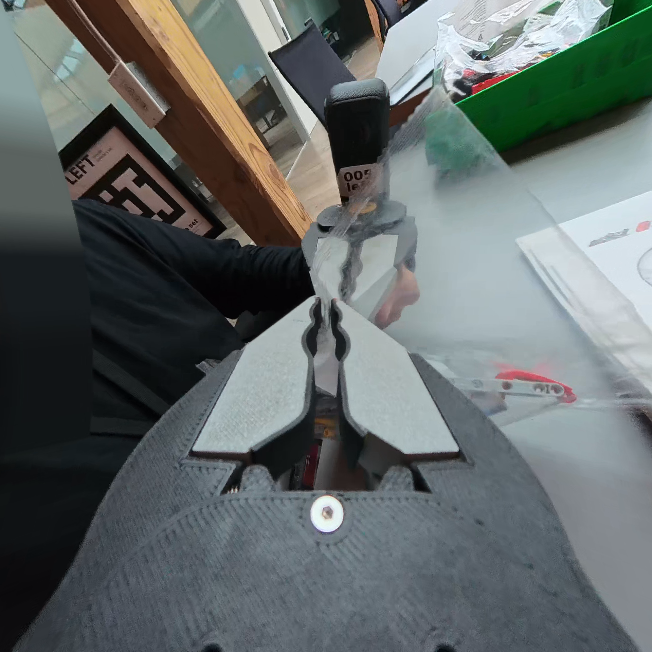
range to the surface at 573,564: 5 centimetres
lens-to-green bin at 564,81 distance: 36 centimetres
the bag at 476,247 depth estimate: 15 centimetres
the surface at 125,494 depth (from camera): 6 centimetres
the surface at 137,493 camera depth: 6 centimetres
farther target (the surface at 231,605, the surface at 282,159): the surface at 282,159
